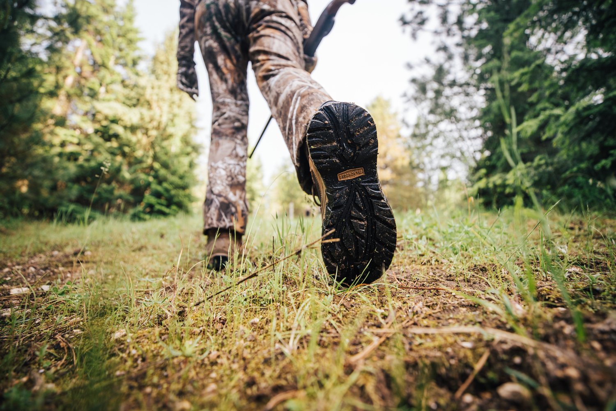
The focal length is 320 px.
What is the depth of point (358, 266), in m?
0.541
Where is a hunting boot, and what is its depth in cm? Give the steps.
Location: (350, 193)
Edges: (333, 101), (365, 282)
Size in pixels = sqrt((365 - 333)^2 + (282 - 101)^2) = 184 px
Real size: about 31.4 cm
Depth = focal length * real size / size in pixels = 320 * 31.4 / 184 = 54.6 cm
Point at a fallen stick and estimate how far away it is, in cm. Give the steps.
Location: (270, 265)
Edges: (192, 306), (335, 229)
Size in pixels = sqrt((335 - 192)^2 + (306 - 229)^2) = 162 px
Real size: about 24.6 cm
Depth = focal length * real size / size in pixels = 320 * 24.6 / 162 = 48.6 cm
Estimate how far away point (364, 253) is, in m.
0.532
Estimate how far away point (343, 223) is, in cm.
53.4
